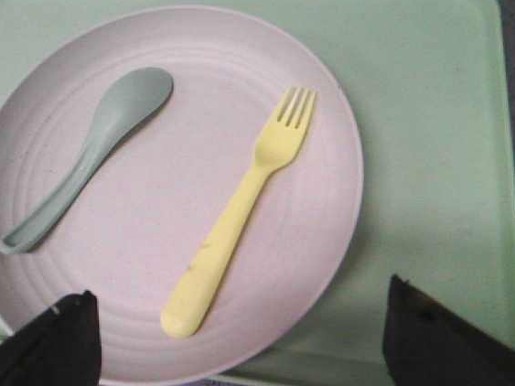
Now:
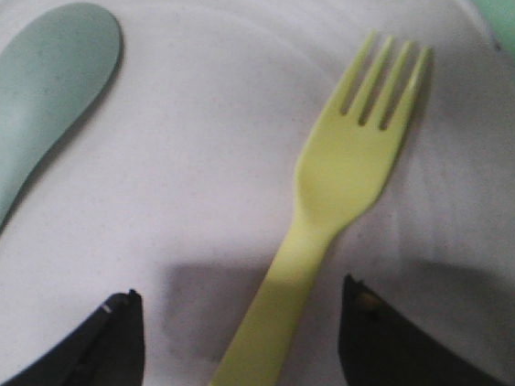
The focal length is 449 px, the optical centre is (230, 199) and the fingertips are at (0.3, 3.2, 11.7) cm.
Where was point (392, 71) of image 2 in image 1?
[300, 102]
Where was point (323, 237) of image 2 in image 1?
[265, 172]
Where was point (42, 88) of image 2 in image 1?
[132, 98]
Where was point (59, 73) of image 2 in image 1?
[142, 92]
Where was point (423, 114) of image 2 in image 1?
[315, 122]
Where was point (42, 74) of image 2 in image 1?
[134, 92]
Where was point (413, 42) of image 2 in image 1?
[309, 89]
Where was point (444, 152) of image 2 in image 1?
[323, 139]
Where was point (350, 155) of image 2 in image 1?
[280, 138]
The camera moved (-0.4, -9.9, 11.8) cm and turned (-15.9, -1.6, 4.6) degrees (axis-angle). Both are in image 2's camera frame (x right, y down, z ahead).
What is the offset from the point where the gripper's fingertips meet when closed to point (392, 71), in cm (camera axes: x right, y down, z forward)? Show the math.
In image 1: (300, 102)
Lens distortion: small
With the camera's turn undone = (300, 102) rotated by (15.9, 1.6, -4.6) degrees = (307, -48)
Shift in y = -48 - 71 = -119 px
Pixels from centre = -48 - 199 = -247 px
Depth = (focal length * move down - pixels from centre * move ahead) / shift = (449 * (-9.9) - (-247) * 11.8) / (-119) = (-4445.1 - (-2914.6)) / (-119) = -1530.5 / (-119) = 12.9 cm
Right of the camera = (x - centre x) * depth / focal length = (392 - 230) * 12.9 / 449 = 4.7 cm
Down from the camera = (y - centre y) * depth / focal length = (71 - 199) * 12.9 / 449 = -3.7 cm
From the fingertips = (right, down, depth) - fingertips = (4.7, -3.7, 12.9) - (0.3, 3.2, 11.7) = (4.4, -6.9, 1.2) cm
Between the fingers? no
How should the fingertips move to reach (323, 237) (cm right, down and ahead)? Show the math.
In image 1: (265, 172)
Lens distortion: small
With the camera's turn undone = (265, 172) rotated by (15.9, 1.6, -4.6) degrees = (272, 38)
Shift in y = 38 - 237 = -199 px
Pixels from centre = 38 - 199 = -161 px
Depth = (focal length * move down - pixels from centre * move ahead) / shift = (449 * (-9.9) - (-161) * 11.8) / (-199) = (-4445.1 - (-1899.8)) / (-199) = -2545.3 / (-199) = 12.8 cm
Right of the camera = (x - centre x) * depth / focal length = (323 - 230) * 12.8 / 449 = 2.7 cm
Down from the camera = (y - centre y) * depth / focal length = (237 - 199) * 12.8 / 449 = 1.1 cm
From the fingertips = (right, down, depth) - fingertips = (2.7, 1.1, 12.8) - (0.3, 3.2, 11.7) = (2.4, -2.1, 1.1) cm
Between the fingers? no
